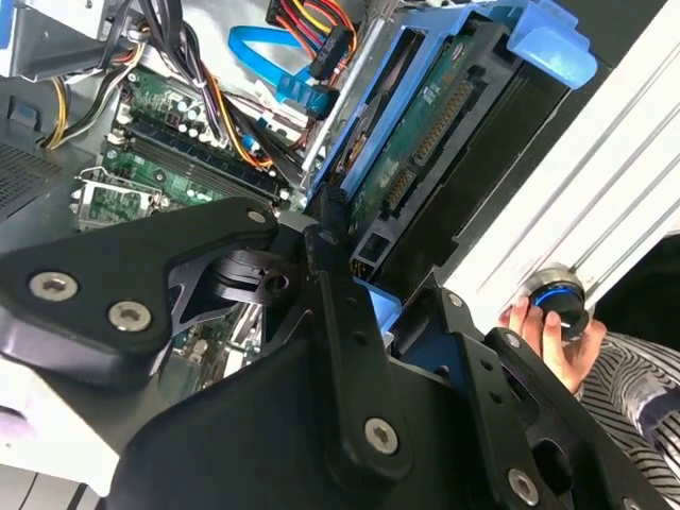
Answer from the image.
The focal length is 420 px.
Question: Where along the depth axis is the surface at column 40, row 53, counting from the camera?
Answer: 0.216 metres

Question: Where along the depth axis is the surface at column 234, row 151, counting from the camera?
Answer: 0.356 metres

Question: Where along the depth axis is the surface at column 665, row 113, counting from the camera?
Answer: 0.377 metres

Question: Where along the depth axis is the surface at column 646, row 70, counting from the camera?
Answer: 0.359 metres

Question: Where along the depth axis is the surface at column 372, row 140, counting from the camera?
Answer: 0.145 metres

